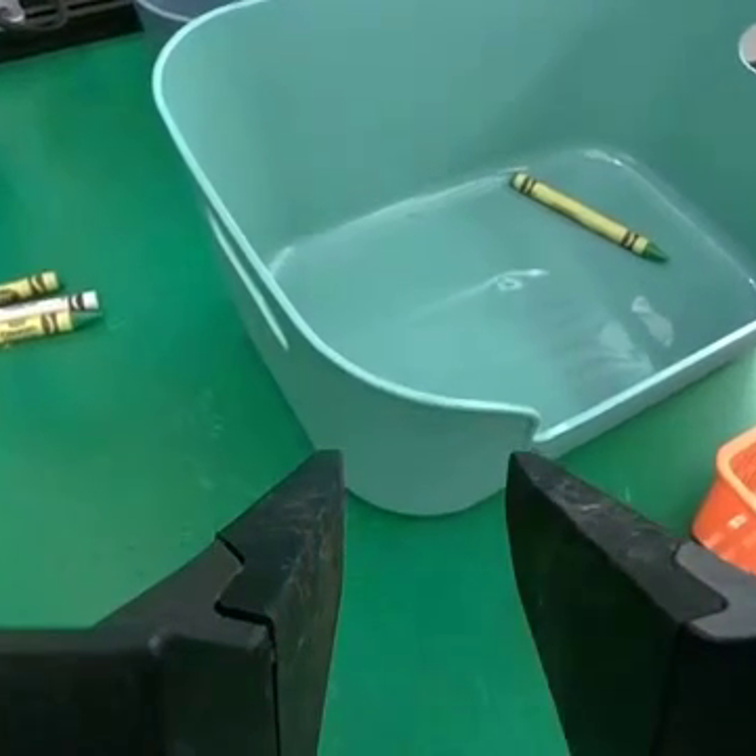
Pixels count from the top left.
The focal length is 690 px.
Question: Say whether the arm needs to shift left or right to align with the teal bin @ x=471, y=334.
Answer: right

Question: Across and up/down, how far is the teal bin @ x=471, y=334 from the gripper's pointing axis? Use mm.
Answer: right by 33 millimetres, down by 40 millimetres

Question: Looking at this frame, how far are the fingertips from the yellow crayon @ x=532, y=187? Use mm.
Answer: 292 millimetres

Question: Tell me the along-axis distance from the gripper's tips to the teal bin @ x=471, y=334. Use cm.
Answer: 20.6 centimetres

